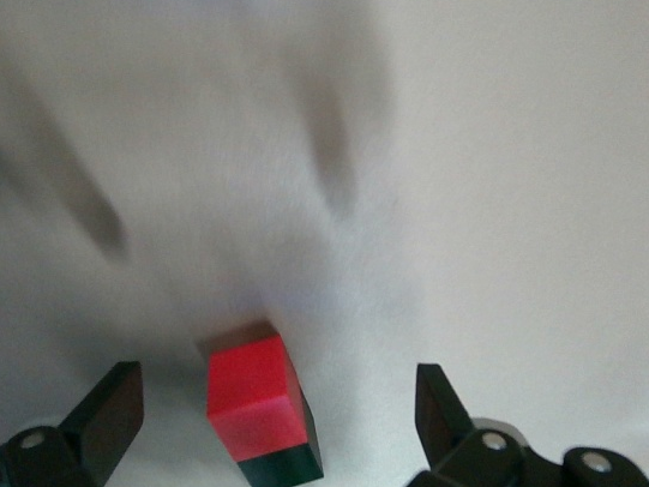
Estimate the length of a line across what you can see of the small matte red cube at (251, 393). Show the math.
True size ≈ 4.6 cm
Endpoints: (238, 347), (268, 453)
Size in the image = √((268 - 238)² + (453 - 347)²) = 110 px
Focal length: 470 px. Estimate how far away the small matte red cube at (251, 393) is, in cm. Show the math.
Depth = focal length × true size / size in the image = 470 × 4.6 / 110 = 19.7 cm
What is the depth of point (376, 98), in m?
0.163
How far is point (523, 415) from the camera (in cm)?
28.5
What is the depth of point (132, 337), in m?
0.205
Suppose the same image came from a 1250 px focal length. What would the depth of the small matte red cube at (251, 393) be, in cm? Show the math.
Depth = focal length × true size / size in the image = 1250 × 4.6 / 110 = 52.3 cm
